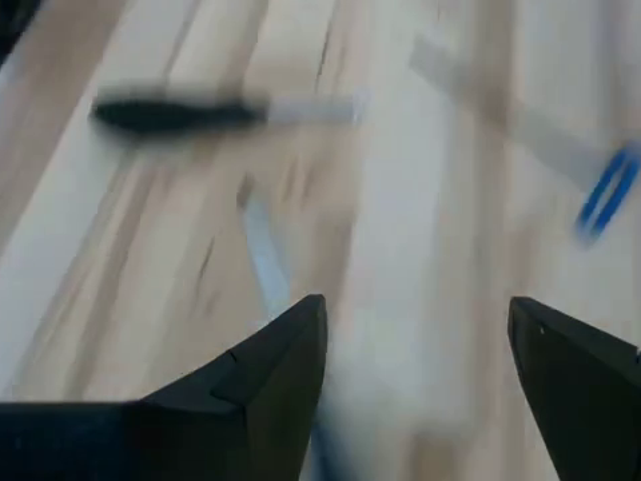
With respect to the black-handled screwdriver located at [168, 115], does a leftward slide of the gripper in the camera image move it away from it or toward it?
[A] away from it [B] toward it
B
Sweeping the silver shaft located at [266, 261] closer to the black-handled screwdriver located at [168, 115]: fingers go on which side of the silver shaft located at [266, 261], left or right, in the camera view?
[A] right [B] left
A
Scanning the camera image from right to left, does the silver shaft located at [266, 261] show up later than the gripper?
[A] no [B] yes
B
